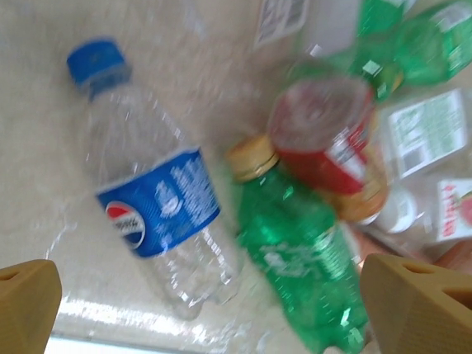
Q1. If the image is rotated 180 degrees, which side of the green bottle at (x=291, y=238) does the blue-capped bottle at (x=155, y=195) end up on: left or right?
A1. right

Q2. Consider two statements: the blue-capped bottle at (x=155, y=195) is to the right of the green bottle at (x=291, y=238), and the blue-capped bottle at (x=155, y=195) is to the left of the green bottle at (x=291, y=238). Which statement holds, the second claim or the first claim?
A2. the second claim

